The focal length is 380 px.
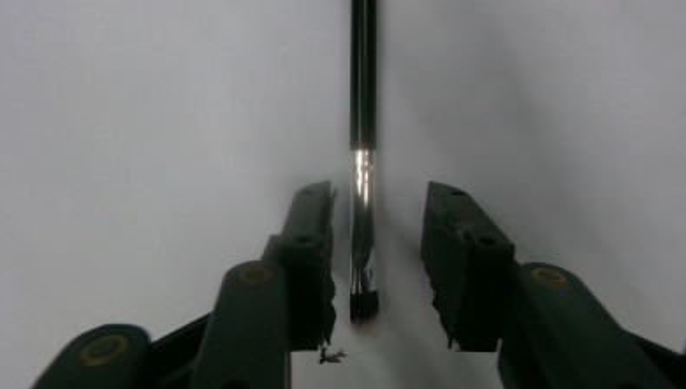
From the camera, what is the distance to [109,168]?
0.383ft

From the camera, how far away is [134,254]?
0.118m

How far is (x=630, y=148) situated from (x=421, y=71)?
0.211ft

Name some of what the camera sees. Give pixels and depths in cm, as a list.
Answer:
- brush [363, 118]: 11.0 cm

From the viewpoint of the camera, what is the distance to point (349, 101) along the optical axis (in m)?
0.113

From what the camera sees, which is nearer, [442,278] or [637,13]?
[442,278]

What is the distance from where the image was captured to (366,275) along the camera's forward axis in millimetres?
112

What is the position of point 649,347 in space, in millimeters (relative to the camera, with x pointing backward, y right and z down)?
(-61, 49, 24)

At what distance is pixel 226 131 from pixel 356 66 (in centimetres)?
4.3

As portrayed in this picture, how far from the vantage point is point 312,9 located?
0.368 ft

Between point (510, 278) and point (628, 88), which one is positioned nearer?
point (510, 278)

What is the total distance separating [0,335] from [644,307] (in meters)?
0.199

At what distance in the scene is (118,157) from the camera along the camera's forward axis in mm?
117

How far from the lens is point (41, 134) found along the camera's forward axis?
0.385 feet

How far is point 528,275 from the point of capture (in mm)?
68

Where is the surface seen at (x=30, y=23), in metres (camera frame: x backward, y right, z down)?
(-0.116, -0.095, -0.052)

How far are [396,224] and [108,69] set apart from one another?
3.91 inches
